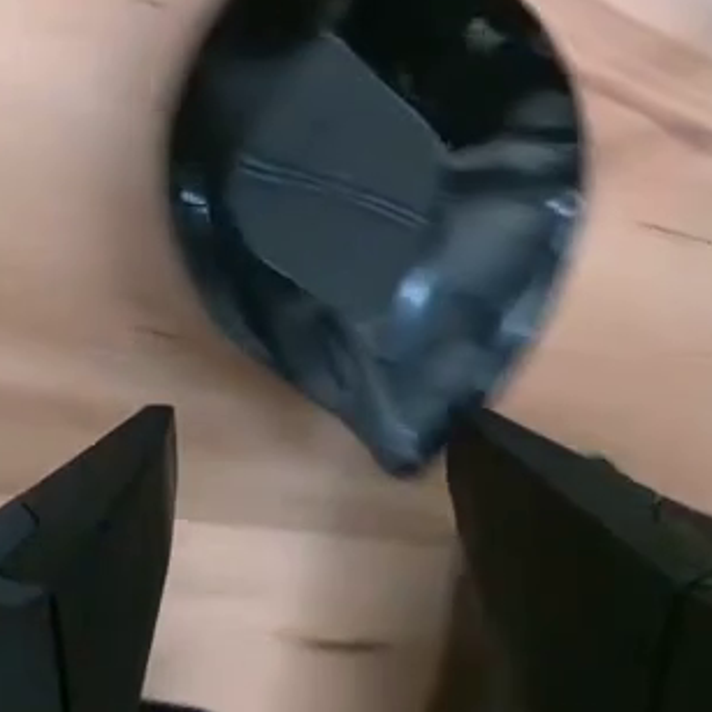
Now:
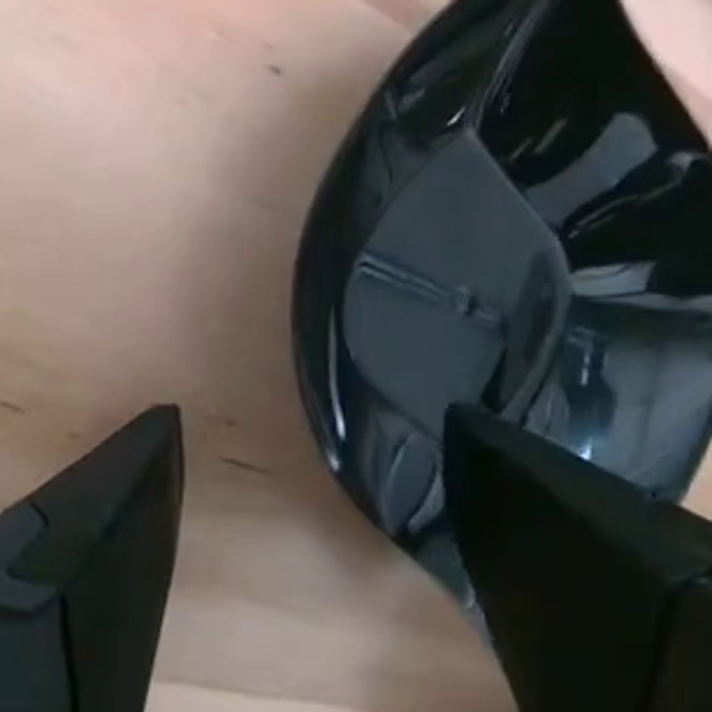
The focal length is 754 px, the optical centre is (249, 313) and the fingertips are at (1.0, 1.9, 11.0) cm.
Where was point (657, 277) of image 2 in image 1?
[511, 148]
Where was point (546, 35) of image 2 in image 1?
out of view
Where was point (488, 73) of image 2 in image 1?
out of view
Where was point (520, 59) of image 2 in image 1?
out of view
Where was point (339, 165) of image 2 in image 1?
[197, 75]
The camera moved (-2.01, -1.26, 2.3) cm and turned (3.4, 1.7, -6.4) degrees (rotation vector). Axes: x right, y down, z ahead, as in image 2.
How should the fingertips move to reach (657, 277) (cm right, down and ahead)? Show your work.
Match in image 1: (511, 148)
Lens distortion: small
Corrected for the turn = (511, 148) rotated by (-3.4, -1.7, 6.4) degrees = (498, 224)
Parallax in x = 498 - 657 = -159 px
Pixels from centre = 498 - 249 = 249 px
Depth = (focal length × move right - pixels from centre × move ahead) / parallax = (754 × (-2.01) - 249 × 2.3) / (-159) = (-1515.54 - 572.7) / (-159) = -2088.24 / (-159) = 13.1 cm
Right of the camera = (x - centre x) × depth / focal length = (657 - 249) × 13.1 / 754 = 7.1 cm
Down from the camera = (y - centre y) × depth / focal length = (277 - 313) × 13.1 / 754 = -0.6 cm
Offset = (right, down, depth) - fingertips = (7.1, -0.6, 13.1) - (1.0, 1.9, 11.0) = (6.1, -2.5, 2.1) cm
Is that point where the fingertips would close? no
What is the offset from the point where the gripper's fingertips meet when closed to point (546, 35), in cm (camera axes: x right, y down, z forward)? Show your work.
Match in image 1: out of view, so can't triangulate
Depth ≈ 11.7 cm
Right of the camera = (x - centre x) × depth / focal length = (546 - 249) × 11.7 / 754 = 4.6 cm
Down from the camera = (y - centre y) × depth / focal length = (35 - 313) × 11.7 / 754 = -4.3 cm
Offset = (right, down, depth) - fingertips = (4.6, -4.3, 11.7) - (1.0, 1.9, 11.0) = (3.6, -6.2, 0.7) cm
Is that point where the fingertips would close? no
